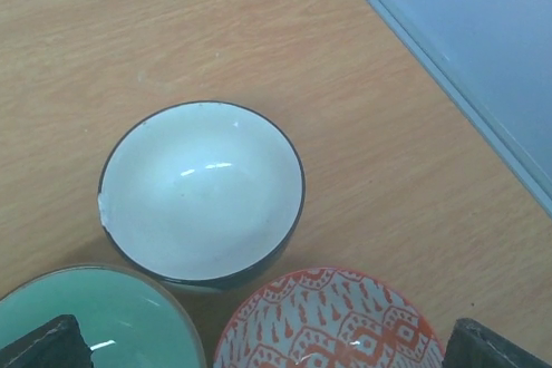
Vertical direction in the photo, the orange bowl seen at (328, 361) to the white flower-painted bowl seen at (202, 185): up.
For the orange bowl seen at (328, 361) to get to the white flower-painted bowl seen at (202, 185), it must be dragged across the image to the left.
